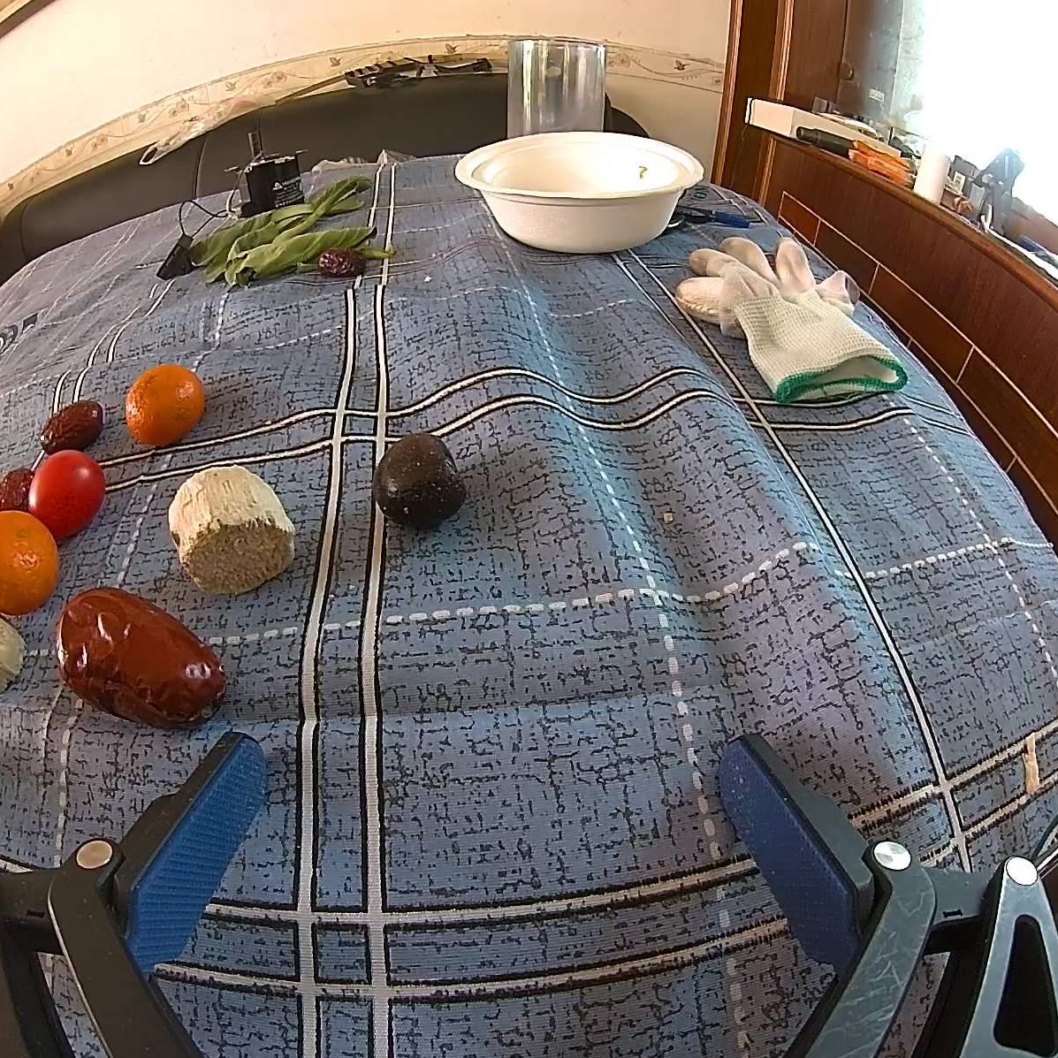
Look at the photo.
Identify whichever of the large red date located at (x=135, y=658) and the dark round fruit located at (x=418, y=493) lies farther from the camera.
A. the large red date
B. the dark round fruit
B.
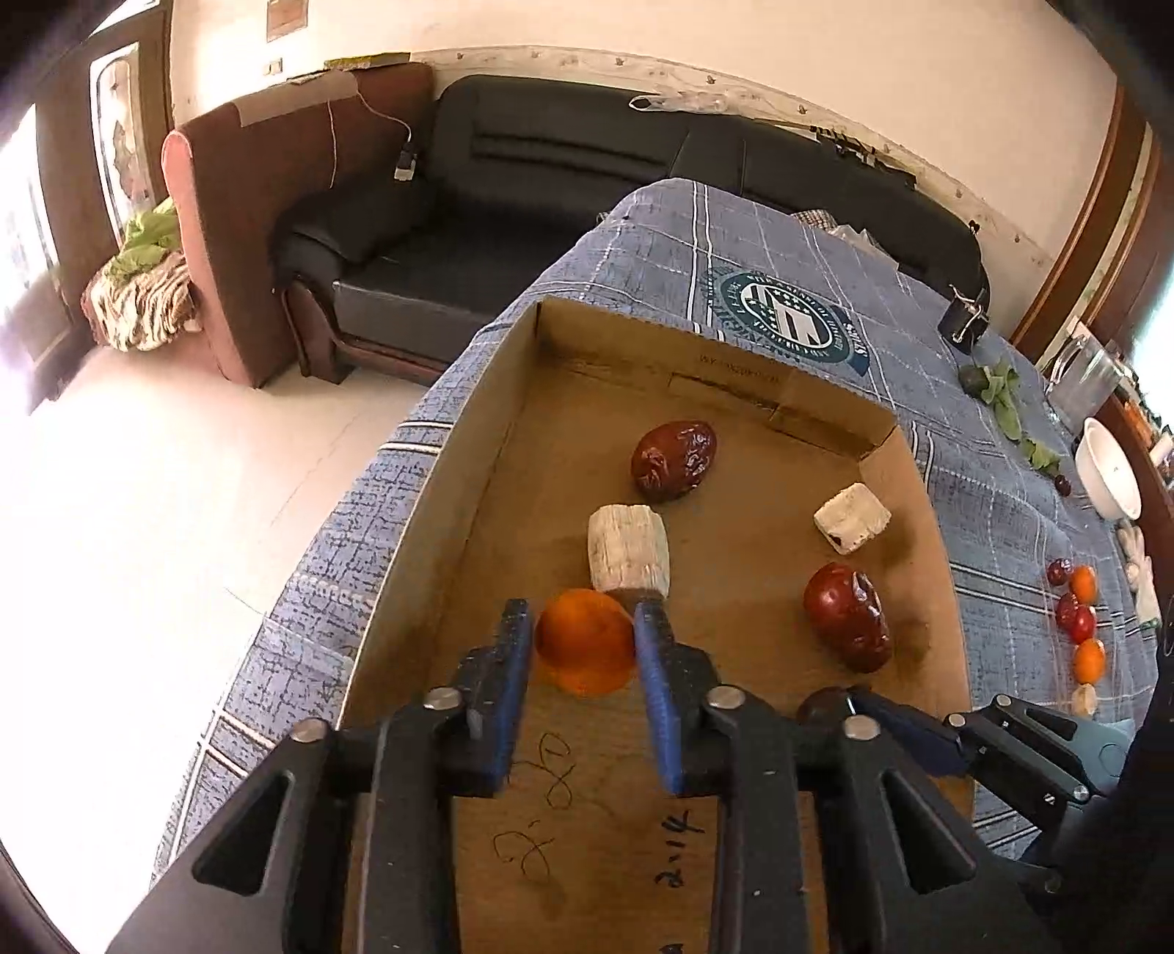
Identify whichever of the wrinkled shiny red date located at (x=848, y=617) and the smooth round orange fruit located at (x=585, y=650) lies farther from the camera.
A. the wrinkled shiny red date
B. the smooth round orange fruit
A.
